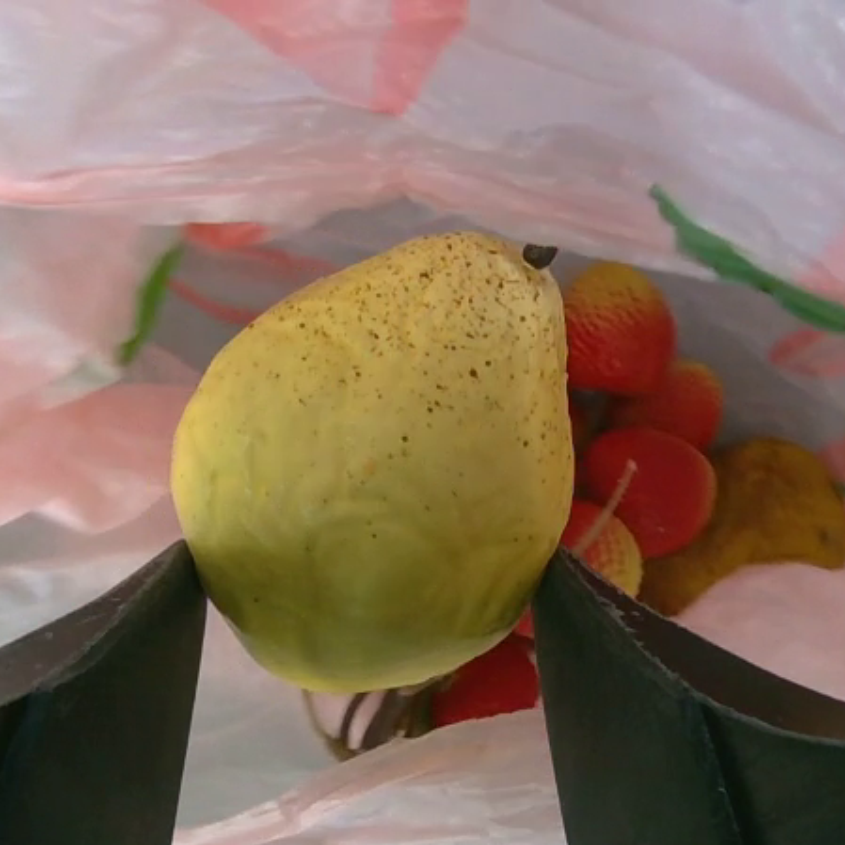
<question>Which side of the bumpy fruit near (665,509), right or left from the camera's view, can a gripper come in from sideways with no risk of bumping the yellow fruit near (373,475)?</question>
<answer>Right</answer>
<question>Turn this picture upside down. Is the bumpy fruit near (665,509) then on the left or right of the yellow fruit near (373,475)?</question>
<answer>Left</answer>
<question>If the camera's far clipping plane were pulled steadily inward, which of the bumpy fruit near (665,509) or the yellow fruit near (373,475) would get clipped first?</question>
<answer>The bumpy fruit</answer>
